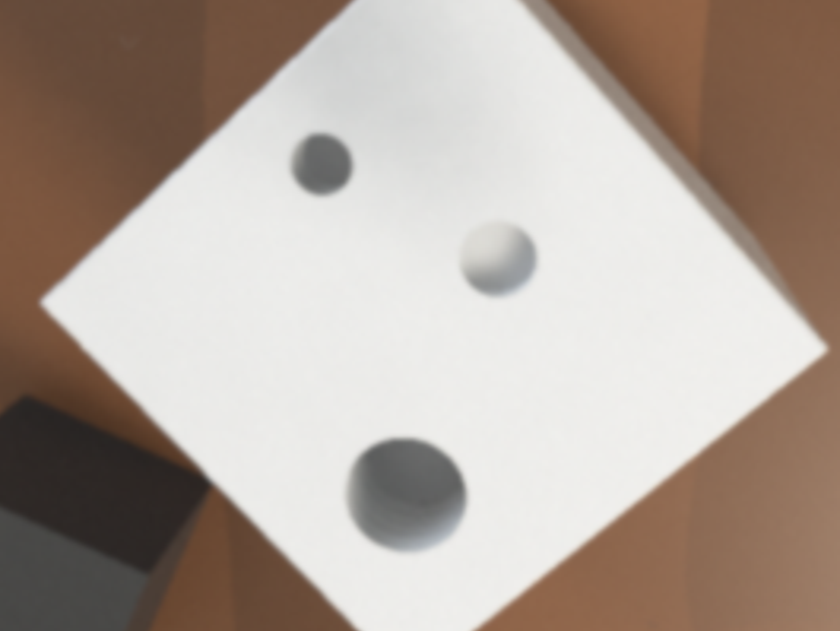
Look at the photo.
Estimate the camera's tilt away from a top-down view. 17 degrees
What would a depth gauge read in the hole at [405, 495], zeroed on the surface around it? 1.9 cm
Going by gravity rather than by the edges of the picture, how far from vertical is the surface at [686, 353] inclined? 90 degrees
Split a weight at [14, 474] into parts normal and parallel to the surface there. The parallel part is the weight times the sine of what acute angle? 90 degrees
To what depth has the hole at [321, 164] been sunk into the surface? 0.9 cm
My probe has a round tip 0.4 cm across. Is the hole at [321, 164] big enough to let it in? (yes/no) Yes
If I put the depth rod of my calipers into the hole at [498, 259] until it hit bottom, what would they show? 0.4 cm
